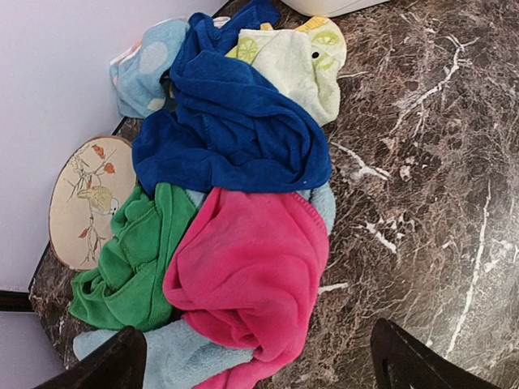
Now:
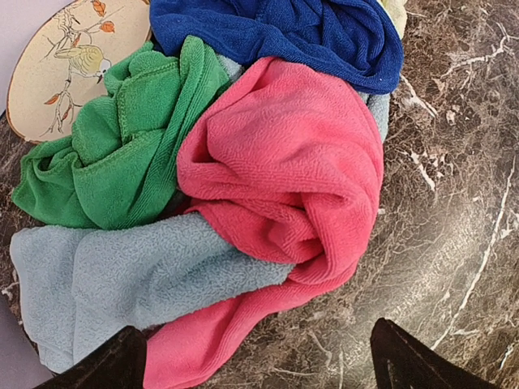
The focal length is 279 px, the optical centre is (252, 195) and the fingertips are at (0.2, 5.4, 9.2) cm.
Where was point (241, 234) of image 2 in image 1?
[210, 332]
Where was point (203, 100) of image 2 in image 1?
[176, 235]
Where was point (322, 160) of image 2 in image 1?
[242, 282]
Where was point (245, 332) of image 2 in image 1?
out of view
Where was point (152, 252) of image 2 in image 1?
[160, 348]
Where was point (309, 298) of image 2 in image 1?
[274, 369]
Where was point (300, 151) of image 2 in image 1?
[228, 277]
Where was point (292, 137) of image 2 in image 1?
[221, 268]
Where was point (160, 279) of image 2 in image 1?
[172, 364]
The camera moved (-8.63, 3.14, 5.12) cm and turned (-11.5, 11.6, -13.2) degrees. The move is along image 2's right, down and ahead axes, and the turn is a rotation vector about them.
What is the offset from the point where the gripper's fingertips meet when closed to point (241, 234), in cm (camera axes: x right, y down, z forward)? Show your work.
In image 1: (210, 332)
Lens distortion: too large to triangulate
Estimated depth ≈ 15.3 cm
Right of the camera = (x - centre x) × depth / focal length = (241 - 252) × 15.3 / 279 = -0.6 cm
Down from the camera = (y - centre y) × depth / focal length = (234 - 195) × 15.3 / 279 = 2.1 cm
Offset = (right, down, depth) - fingertips = (-0.6, 2.1, 15.3) - (0.2, 5.4, 9.2) = (-0.8, -3.3, 6.1) cm
If I closed now, would that point be between the fingertips? no
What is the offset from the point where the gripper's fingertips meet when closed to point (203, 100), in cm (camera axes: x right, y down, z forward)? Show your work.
In image 1: (176, 235)
Lens distortion: small
Without the rotation = (176, 235) rotated by (11.5, -11.6, 13.2) degrees = (110, 153)
Parallax in x = 110 - 203 = -93 px
Pixels from centre = 110 - 252 = -142 px
Depth = (focal length × move right - pixels from centre × move ahead) / parallax = (279 × (-8.63) - (-142) × 5.12) / (-93) = (-2407.77 - (-727.04)) / (-93) = -1680.73 / (-93) = 18.1 cm
Right of the camera ≈ -3.4 cm
Down from the camera ≈ -6.5 cm
Offset = (right, down, depth) - fingertips = (-3.4, -6.5, 18.1) - (0.2, 5.4, 9.2) = (-3.6, -11.9, 8.9) cm
If I closed now, would that point be between the fingertips? no
